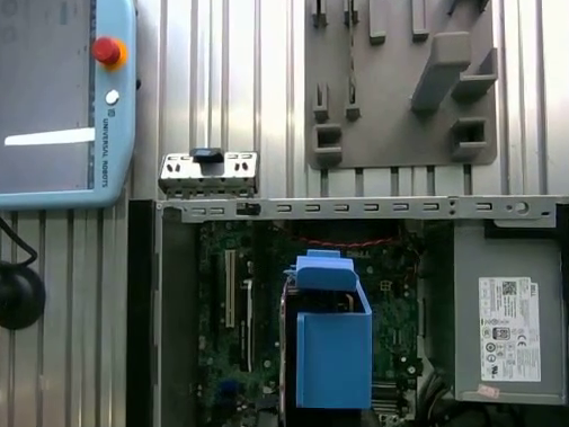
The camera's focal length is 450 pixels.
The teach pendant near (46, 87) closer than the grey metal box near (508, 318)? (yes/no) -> no
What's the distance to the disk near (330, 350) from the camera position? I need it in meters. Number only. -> 0.119
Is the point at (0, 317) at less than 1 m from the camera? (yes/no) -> yes
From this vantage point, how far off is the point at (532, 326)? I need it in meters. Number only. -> 0.325
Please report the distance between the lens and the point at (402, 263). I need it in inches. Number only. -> 18.8
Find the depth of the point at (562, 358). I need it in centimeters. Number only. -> 31.9
